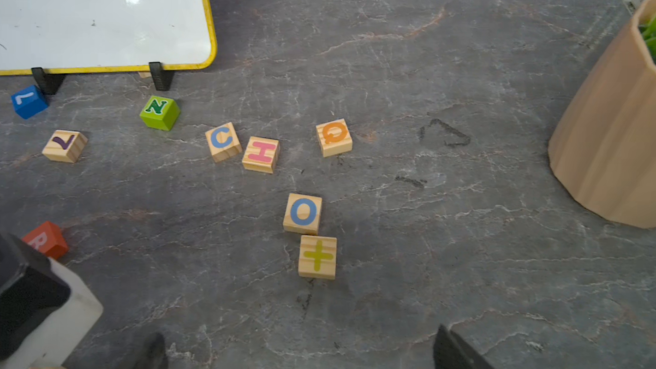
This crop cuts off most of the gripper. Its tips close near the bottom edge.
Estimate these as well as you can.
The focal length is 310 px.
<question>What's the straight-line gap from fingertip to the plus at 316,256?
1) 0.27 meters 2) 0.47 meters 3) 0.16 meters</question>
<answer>3</answer>
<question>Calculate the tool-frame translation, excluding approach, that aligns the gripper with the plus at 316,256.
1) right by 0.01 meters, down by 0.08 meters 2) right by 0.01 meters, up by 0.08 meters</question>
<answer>1</answer>
